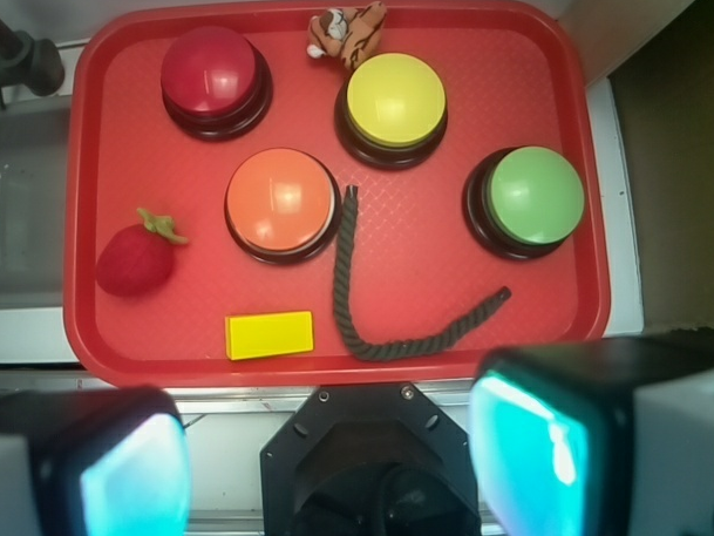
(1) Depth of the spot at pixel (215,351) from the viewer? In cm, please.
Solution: 27.8 cm, roughly.
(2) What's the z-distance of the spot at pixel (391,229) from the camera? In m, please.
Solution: 0.298 m from the camera.
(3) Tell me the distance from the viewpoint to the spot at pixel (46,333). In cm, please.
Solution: Roughly 27.2 cm from the viewpoint.
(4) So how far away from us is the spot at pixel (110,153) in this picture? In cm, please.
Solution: It's 28.3 cm away.
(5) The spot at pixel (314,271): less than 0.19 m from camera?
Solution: no
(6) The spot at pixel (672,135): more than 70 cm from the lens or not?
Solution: no
